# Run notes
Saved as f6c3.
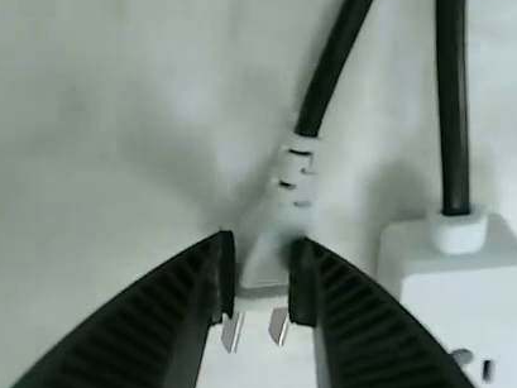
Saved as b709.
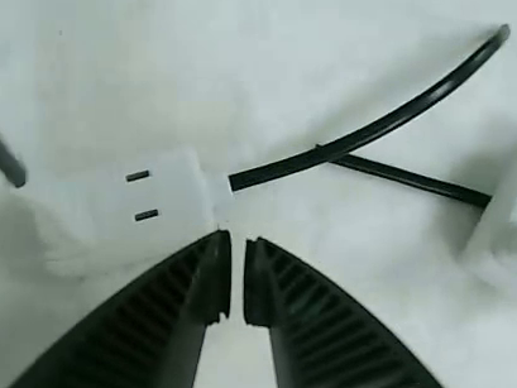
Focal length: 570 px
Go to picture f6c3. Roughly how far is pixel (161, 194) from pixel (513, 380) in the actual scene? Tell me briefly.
Roughly 0.105 m in a straight line.
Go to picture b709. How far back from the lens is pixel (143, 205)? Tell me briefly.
Around 0.174 m.
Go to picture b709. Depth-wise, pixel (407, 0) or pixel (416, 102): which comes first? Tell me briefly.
Pixel (416, 102), I think.
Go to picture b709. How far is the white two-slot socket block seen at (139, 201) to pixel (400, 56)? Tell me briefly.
The distance is about 0.108 m.
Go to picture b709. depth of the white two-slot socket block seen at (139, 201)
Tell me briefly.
Roughly 0.174 m.
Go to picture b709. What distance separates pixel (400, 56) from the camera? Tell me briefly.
Roughly 0.209 m.
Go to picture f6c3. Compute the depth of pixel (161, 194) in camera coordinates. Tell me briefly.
I'd say 0.146 m.
